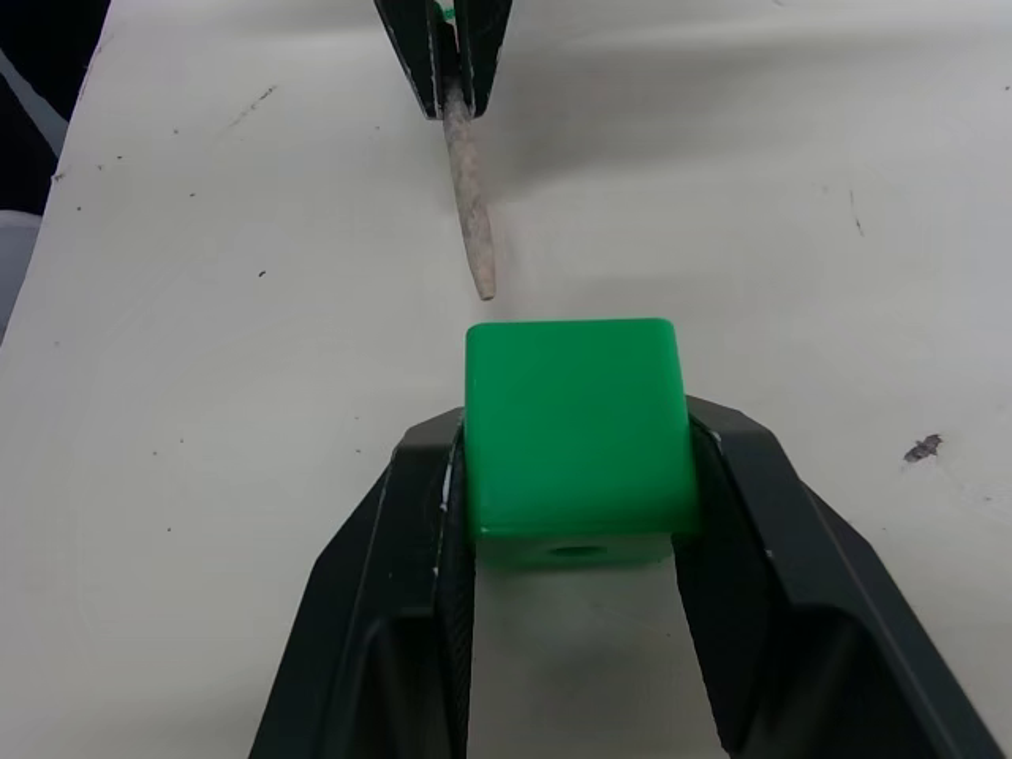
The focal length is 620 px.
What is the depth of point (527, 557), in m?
0.084
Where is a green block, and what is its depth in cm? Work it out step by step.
Position in the image: (577, 445)
Edges: (466, 448), (689, 436)
Size in the image = √((689 - 466)² + (448 - 436)²) = 223 px
Actual size ≈ 2.7 cm
Depth = focal length · actual size / size in the image = 620 · 2.7 / 223 = 7.5 cm
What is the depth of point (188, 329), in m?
0.118
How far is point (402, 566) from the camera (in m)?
0.061
